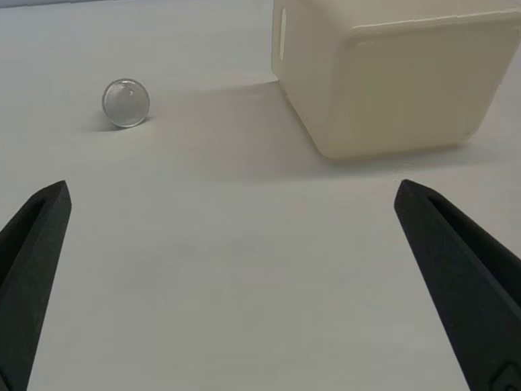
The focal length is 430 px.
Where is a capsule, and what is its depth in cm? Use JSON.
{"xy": [126, 103], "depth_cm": 33.2}
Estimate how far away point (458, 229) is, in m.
0.096
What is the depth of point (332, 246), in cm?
23.5
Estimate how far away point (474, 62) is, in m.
0.248
